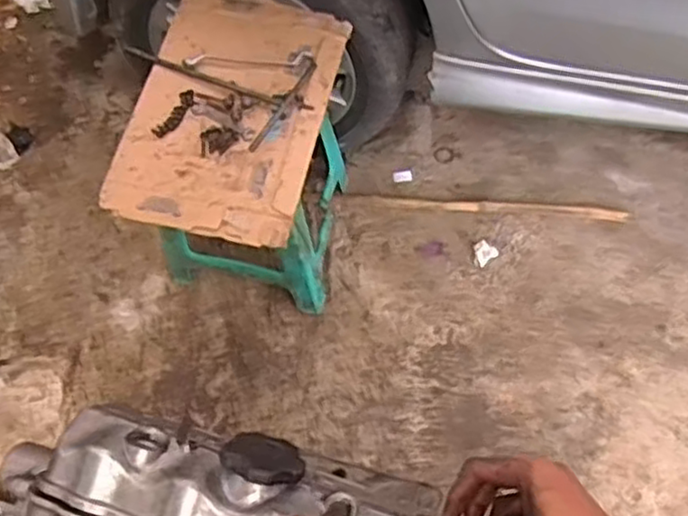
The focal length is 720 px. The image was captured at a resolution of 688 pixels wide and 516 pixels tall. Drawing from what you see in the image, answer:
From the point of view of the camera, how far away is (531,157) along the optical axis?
1.55m

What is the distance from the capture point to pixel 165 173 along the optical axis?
3.395ft

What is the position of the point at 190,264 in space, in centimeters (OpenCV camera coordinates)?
(-31.3, 1.4, 145.0)

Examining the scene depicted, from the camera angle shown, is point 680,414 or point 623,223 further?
point 623,223

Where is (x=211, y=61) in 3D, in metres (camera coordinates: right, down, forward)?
(-0.207, -0.306, 1.110)

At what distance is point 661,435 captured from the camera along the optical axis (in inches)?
51.37

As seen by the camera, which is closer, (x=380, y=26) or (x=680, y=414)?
(x=380, y=26)

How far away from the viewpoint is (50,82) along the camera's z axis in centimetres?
159.4

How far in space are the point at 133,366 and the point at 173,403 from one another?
0.365 ft

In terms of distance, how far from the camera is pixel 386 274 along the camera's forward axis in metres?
1.46

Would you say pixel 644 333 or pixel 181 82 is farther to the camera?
pixel 644 333

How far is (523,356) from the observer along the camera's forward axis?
137.8cm

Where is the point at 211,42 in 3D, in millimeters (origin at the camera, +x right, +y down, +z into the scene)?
(-209, -339, 1122)

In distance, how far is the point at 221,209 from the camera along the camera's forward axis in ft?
3.33

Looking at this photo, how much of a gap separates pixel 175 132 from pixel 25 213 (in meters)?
0.60

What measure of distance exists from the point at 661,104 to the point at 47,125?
122.7cm

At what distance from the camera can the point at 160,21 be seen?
1268 millimetres

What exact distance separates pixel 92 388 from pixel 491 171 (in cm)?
92.6

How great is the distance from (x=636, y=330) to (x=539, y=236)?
0.25 meters

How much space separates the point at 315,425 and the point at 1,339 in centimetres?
64.4

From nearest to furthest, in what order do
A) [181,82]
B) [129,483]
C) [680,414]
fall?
[129,483] < [181,82] < [680,414]

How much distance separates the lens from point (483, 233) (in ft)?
4.85

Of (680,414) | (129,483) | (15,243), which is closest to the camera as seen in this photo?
(129,483)
